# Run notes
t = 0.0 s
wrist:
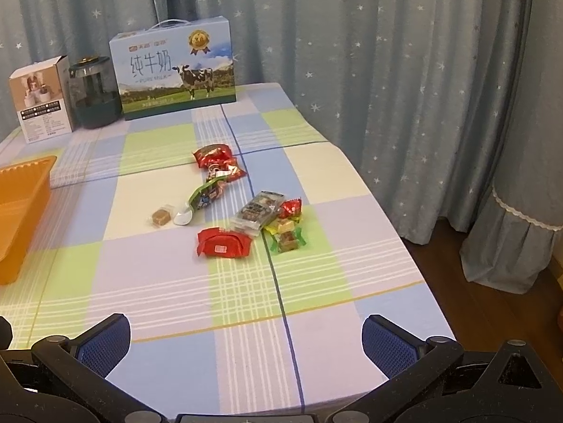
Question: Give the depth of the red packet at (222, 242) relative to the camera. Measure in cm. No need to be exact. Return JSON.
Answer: {"value_cm": 42}

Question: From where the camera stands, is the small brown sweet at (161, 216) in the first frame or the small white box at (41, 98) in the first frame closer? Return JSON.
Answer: {"value": "small brown sweet"}

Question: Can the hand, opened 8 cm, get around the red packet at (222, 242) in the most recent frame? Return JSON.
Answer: {"value": true}

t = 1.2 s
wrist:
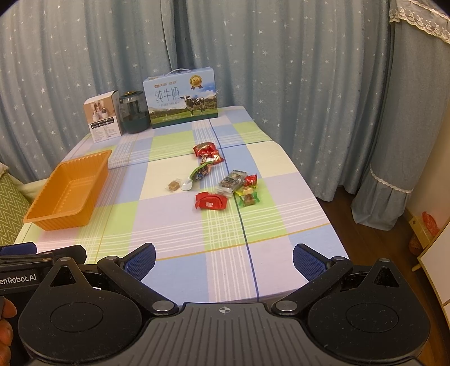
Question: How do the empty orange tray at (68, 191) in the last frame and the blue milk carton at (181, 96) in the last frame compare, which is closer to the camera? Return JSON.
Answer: {"value": "empty orange tray"}

